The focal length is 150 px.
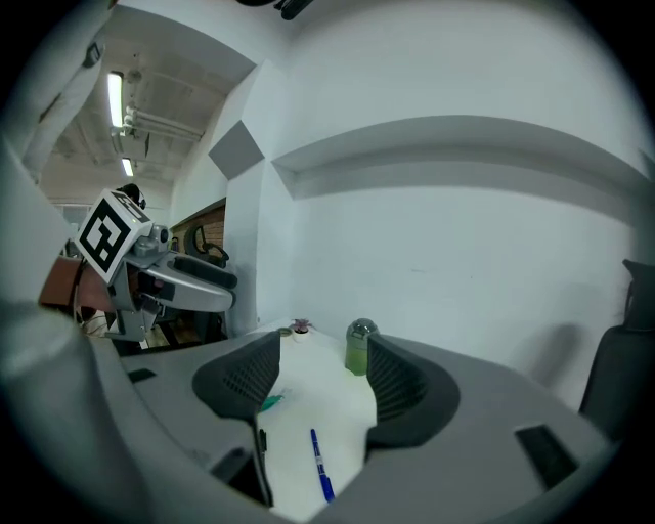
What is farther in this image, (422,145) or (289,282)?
(289,282)

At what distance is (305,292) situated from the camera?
28.35 inches

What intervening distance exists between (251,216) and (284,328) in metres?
0.50

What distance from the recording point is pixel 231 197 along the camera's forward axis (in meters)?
0.76

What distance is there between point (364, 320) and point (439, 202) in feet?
1.42

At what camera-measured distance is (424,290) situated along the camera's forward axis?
455mm

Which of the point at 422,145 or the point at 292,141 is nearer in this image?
the point at 422,145

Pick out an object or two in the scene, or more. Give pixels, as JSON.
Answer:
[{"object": "blue pen", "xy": [319, 465]}]

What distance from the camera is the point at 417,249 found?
466mm

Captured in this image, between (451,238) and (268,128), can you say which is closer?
(451,238)

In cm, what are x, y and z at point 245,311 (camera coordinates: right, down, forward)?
(-41.2, 26.7, 69.5)

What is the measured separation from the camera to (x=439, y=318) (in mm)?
426

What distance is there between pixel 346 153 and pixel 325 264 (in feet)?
1.51

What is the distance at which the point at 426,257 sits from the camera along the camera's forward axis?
45.1 cm

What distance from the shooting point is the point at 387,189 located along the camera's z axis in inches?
19.89

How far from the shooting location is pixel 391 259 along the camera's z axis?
1.679ft

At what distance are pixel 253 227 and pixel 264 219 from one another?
6.1 centimetres

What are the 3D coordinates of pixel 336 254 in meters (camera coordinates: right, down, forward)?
(0.034, -0.016, 0.627)
